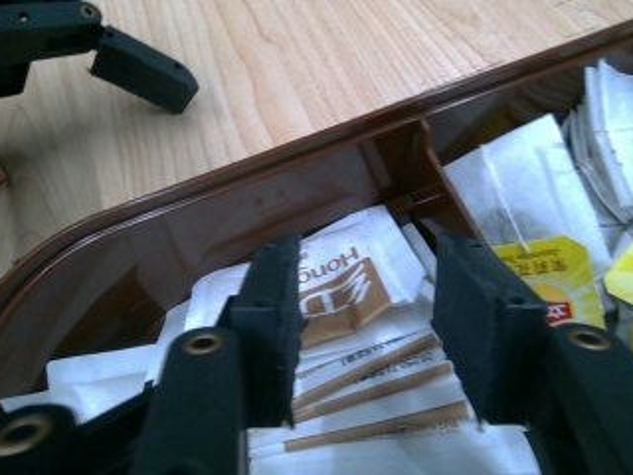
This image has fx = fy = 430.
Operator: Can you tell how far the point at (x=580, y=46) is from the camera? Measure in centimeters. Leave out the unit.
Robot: 11.2
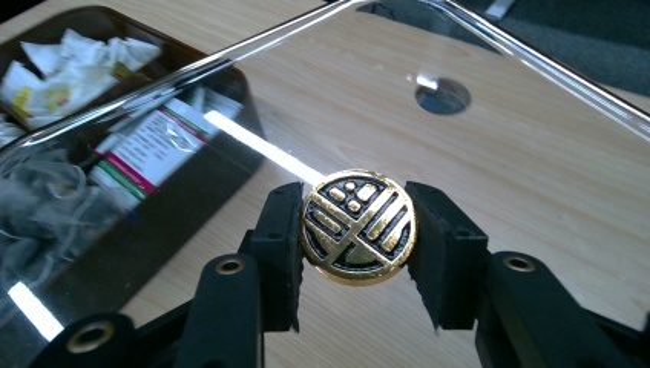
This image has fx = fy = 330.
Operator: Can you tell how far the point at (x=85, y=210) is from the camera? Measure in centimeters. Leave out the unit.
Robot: 20.1
